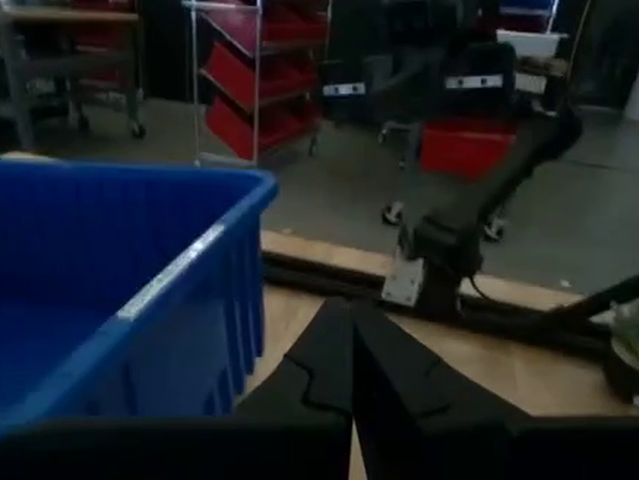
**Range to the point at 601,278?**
2.47 meters

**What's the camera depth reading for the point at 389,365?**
0.07 meters

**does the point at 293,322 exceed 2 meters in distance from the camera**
no

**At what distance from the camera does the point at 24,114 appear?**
3.08 meters

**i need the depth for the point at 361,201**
3.10 meters

